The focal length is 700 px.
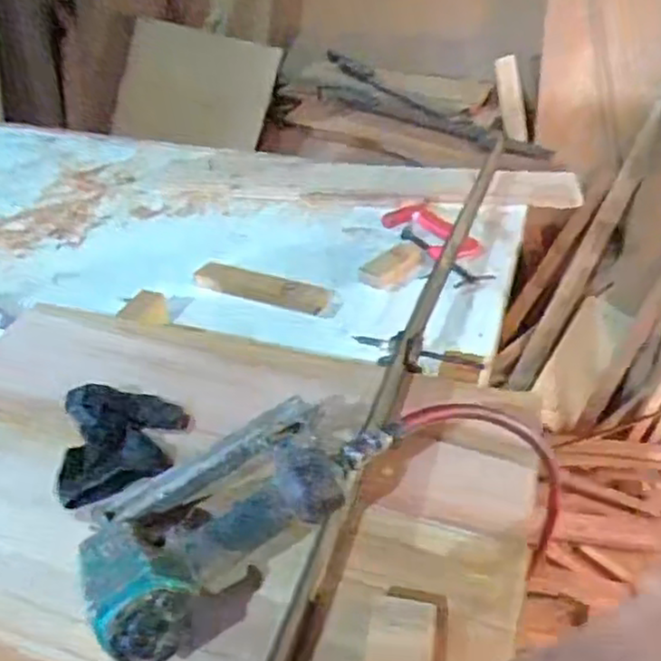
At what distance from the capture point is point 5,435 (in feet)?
2.215

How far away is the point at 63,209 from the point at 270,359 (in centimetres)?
63.1

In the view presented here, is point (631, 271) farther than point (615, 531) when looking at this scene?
Yes

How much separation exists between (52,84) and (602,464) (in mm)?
2290

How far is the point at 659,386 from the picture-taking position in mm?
1681

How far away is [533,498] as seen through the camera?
61.2cm

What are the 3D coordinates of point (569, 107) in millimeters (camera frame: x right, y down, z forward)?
(681, -637, 2001)

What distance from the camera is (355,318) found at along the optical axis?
94.3 cm

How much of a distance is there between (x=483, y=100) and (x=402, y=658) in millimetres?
1889

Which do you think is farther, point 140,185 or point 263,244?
point 140,185

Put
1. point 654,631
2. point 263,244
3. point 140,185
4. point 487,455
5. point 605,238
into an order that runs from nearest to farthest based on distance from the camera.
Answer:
1. point 654,631
2. point 487,455
3. point 263,244
4. point 140,185
5. point 605,238

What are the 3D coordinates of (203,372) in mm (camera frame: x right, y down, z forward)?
(-135, 45, 743)

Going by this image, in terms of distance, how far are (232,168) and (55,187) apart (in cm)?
32.2

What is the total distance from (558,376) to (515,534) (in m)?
1.531

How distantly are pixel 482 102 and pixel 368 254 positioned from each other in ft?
4.119

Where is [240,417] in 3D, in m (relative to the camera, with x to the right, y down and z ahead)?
(-0.090, 0.087, 0.698)

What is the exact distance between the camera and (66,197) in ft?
4.051

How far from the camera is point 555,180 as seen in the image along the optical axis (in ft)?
3.940

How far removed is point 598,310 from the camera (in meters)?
1.948

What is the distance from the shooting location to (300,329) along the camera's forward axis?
3.026 ft

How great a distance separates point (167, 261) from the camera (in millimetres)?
1074

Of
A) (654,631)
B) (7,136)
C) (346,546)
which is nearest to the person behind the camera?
(654,631)

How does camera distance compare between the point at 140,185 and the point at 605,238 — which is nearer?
the point at 140,185
